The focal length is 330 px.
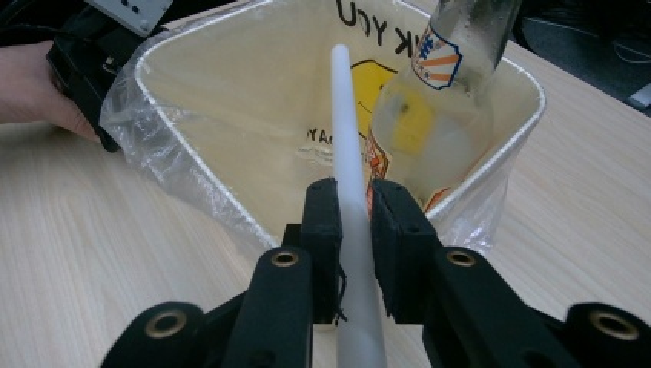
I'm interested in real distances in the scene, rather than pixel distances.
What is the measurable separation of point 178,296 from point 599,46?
6.680 ft

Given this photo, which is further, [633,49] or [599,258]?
[633,49]

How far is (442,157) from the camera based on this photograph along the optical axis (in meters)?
0.163

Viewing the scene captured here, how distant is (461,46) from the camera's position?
127 mm

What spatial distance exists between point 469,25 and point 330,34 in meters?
0.137

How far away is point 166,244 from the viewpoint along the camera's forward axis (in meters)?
0.261

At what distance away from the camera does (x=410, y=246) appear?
7.6 centimetres

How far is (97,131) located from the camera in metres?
0.253

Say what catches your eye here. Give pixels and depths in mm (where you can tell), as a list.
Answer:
- clear orange-capped bottle [438, 108]
- long white plastic stick [347, 154]: 134 mm

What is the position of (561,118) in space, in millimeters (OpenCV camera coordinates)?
(258, -72, 360)

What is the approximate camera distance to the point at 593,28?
1.576 metres

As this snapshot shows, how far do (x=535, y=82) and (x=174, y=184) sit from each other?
173 millimetres

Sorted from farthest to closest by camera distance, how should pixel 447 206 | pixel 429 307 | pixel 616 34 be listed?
1. pixel 616 34
2. pixel 447 206
3. pixel 429 307

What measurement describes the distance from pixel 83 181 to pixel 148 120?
0.205m

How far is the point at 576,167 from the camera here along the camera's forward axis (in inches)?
12.64

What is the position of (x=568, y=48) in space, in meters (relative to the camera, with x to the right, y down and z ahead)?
(1.132, -0.632, 1.527)

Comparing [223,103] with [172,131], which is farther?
[223,103]

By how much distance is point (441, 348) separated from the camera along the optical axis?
7.0 cm
